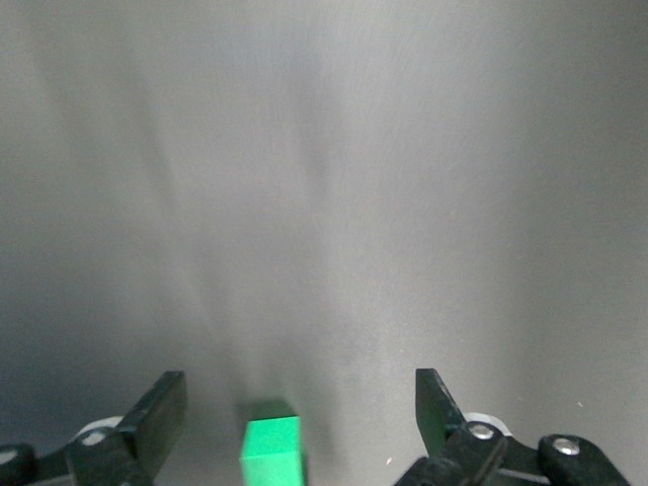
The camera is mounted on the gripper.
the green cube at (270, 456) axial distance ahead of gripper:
82 mm
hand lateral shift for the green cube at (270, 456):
26 mm left
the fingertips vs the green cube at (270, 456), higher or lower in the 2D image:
higher
